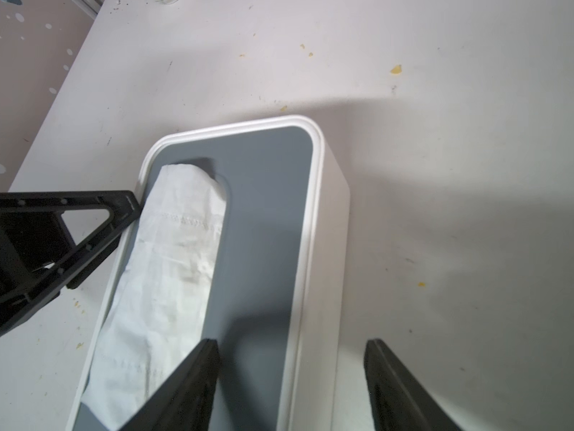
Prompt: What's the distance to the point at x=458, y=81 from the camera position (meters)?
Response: 0.146

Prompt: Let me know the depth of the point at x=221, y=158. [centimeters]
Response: 12.0

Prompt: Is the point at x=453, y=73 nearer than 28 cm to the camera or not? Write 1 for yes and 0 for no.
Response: 1

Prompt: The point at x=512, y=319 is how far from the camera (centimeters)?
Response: 11.0

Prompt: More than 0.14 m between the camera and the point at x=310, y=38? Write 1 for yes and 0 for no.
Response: 1

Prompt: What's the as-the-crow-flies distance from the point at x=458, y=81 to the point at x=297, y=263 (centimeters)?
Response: 14.9

